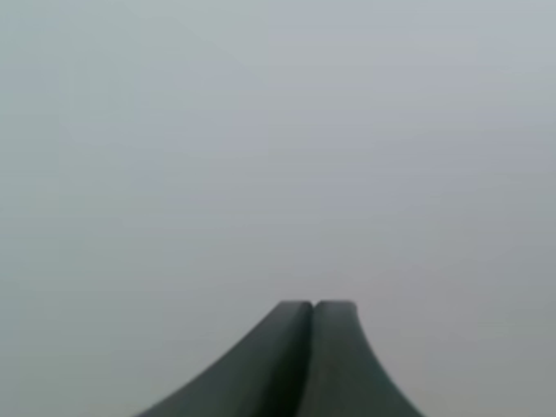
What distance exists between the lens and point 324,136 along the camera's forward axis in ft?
1.653

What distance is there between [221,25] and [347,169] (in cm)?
16.0

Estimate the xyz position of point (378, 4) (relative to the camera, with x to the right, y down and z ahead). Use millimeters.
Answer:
(81, -166, 502)

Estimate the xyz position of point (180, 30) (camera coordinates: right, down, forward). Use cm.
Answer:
(-7.9, -14.8, 53.6)

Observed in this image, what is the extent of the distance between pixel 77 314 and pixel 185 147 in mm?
156

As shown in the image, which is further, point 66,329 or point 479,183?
point 66,329

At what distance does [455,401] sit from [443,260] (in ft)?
0.342

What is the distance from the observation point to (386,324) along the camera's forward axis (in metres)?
0.482

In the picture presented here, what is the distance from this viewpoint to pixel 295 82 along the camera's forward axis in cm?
51.2

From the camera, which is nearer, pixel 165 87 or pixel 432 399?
pixel 432 399

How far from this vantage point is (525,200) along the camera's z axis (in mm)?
465

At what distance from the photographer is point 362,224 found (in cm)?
49.2

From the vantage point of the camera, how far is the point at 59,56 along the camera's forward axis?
1.805ft

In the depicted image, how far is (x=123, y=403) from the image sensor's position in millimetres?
523

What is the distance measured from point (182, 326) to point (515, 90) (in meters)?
0.318

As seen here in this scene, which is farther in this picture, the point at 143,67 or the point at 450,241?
the point at 143,67

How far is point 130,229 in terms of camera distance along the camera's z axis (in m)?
0.532

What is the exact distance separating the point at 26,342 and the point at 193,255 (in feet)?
0.490

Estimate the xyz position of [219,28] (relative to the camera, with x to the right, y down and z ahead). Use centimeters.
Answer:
(-4.6, -14.8, 52.9)

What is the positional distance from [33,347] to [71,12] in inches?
10.74

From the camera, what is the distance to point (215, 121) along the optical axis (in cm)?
52.5
